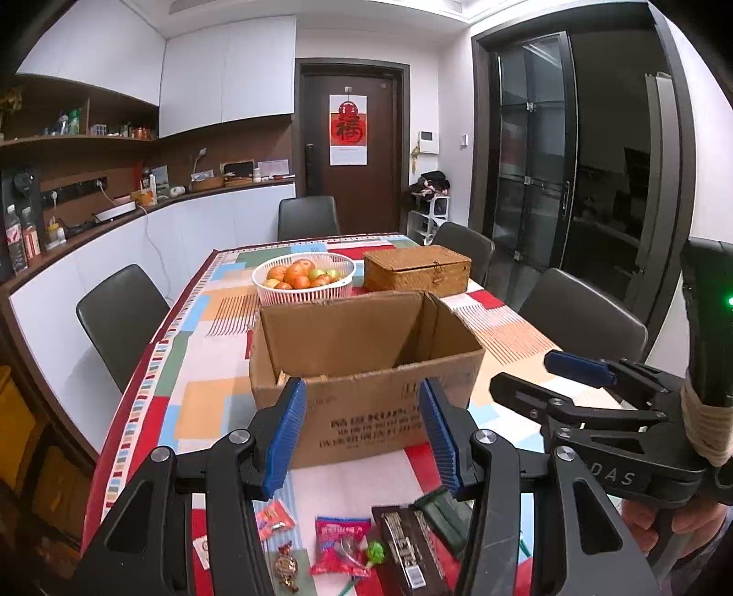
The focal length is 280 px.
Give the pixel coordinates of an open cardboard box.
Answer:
(367, 367)

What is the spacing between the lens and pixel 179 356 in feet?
1.542

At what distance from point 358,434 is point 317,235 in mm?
1562

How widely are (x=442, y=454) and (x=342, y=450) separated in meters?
0.244

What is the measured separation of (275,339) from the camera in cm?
36.2

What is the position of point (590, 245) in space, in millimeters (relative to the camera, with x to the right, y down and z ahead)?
(1290, -379, 1179)

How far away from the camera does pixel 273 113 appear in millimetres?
1492

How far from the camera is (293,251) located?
1060 millimetres

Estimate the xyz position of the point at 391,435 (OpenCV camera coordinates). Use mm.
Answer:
(31, 140, 297)

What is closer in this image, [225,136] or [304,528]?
[304,528]

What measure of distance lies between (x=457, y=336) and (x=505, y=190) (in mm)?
1791

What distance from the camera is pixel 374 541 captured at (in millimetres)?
209

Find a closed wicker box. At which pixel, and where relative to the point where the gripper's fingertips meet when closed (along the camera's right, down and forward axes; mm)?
(417, 271), offset (124, -128, 500)

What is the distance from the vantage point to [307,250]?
1.072m

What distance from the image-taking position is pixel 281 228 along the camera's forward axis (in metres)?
1.641

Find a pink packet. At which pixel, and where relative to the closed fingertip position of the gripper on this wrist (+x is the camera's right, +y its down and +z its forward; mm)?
(341, 546), offset (-20, 185, 66)

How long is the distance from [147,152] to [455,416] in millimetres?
2653

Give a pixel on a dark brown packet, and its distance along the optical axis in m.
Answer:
(408, 546), 0.194 m

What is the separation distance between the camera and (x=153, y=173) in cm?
161.8

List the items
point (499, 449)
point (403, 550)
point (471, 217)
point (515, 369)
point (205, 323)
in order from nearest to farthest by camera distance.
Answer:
point (499, 449)
point (403, 550)
point (515, 369)
point (205, 323)
point (471, 217)

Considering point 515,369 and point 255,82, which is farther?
point 255,82
